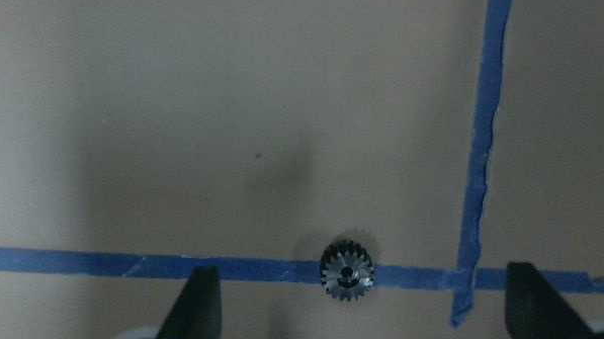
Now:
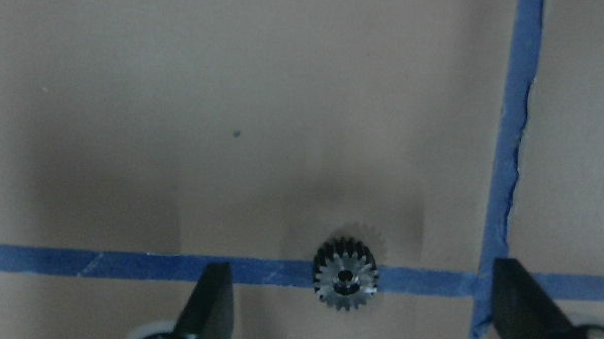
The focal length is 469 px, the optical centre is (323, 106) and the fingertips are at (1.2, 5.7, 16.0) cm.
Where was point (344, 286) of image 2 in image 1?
[346, 280]
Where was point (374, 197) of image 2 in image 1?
[370, 207]
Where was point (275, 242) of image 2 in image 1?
[289, 245]
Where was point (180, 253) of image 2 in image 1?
[210, 256]
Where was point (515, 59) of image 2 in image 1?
[481, 93]
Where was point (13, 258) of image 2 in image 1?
[69, 262]
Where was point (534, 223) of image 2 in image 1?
[501, 227]
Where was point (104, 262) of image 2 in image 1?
[146, 264]
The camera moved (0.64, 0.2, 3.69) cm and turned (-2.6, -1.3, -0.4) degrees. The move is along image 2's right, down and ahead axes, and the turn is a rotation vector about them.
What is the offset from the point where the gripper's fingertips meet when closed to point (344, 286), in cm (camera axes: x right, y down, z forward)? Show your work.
Same point in image 1: (346, 280)
Lens distortion: small
Corrected for the turn = (346, 280) rotated by (2.6, 1.3, 0.4) degrees = (355, 257)
Disparity in y = 257 - 286 = -29 px
Pixels from centre = 257 - 106 = 151 px
Depth = (focal length * move down - pixels from centre * move ahead) / disparity = (469 * 0.2 - 151 * 3.69) / (-29) = (93.8 - 557.19) / (-29) = -463.39 / (-29) = 16.0 cm
Right of the camera = (x - centre x) * depth / focal length = (344 - 323) * 16.0 / 469 = 0.7 cm
Down from the camera = (y - centre y) * depth / focal length = (286 - 106) * 16.0 / 469 = 6.1 cm
Offset = (right, down, depth) - fingertips = (0.7, 6.1, 16.0) - (1.2, 5.7, 16.0) = (-0.5, 0.4, 0.0) cm
Would the fingertips close on that exact spot? yes
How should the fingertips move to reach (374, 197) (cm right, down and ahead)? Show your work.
Same point in image 1: (370, 207)
Lens distortion: small, but the shift is too small to rely on once the turn is undone
Depth ≈ 16.3 cm
Right of the camera = (x - centre x) * depth / focal length = (374 - 323) * 16.3 / 469 = 1.8 cm
Down from the camera = (y - centre y) * depth / focal length = (197 - 106) * 16.3 / 469 = 3.2 cm
Offset = (right, down, depth) - fingertips = (1.8, 3.2, 16.3) - (1.2, 5.7, 16.0) = (0.6, -2.5, 0.3) cm
Would the fingertips close on that exact spot? no
